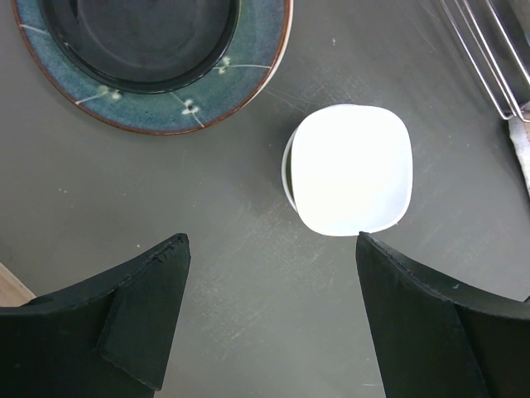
Could you tell me whether the white bowl at 350,151 would fit into a gap 5.8 cm wide?
no
Distance of the white bowl at 350,151 from the lens? No need to be exact.
about 26 cm
